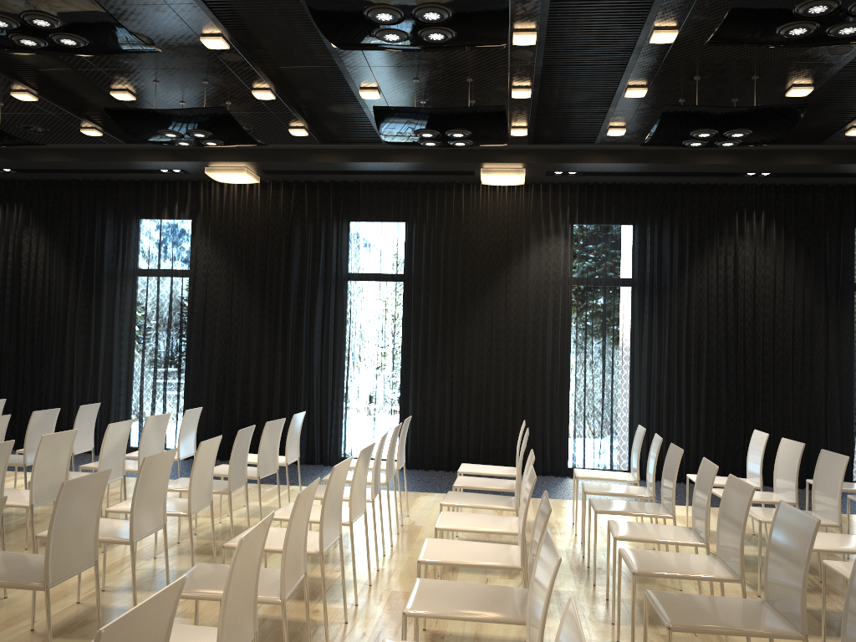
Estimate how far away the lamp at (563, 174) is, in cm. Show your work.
Edges: (546, 173), (579, 173)
Physical size ~ 37.8 cm
Apparent size = 579 - 546 = 33 px
Focal length ~ 740 px
Distance from the camera = focal length * physical size / apparent size = 740 * 37.8 / 33 = 847.6 cm
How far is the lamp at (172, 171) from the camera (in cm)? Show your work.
Edges: (159, 171), (188, 171)
Physical size ~ 35.9 cm
Apparent size = 188 - 159 = 29 px
Distance from the camera = focal length * physical size / apparent size = 740 * 35.9 / 29 = 916.1 cm
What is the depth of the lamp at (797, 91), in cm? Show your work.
Edges: (785, 92), (813, 90)
Physical size ~ 22.4 cm
Apparent size = sqrt((813 - 785)**2 + (92 - 90)**2) = 28 px
Distance from the camera = focal length * physical size / apparent size = 740 * 22.4 / 28 = 592.0 cm
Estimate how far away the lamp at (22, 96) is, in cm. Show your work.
Edges: (10, 93), (38, 97)
Physical size ~ 26.0 cm
Apparent size = sqrt((38 - 10)**2 + (97 - 93)**2) = 28 px
Distance from the camera = focal length * physical size / apparent size = 740 * 26.0 / 28 = 687.1 cm
